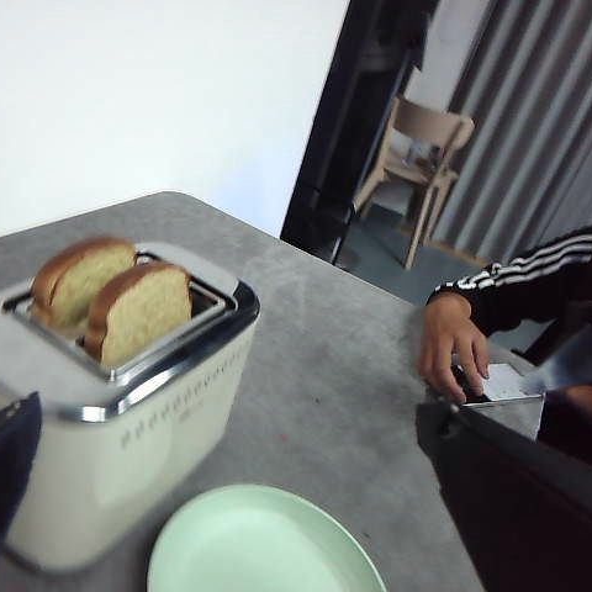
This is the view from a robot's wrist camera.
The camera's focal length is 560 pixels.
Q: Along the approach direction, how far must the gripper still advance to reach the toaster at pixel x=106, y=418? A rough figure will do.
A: That'd be 200 millimetres.
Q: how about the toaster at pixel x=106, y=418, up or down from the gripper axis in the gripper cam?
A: Down, toward the toaster at pixel x=106, y=418.
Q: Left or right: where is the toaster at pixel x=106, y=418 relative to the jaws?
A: Easy: left.
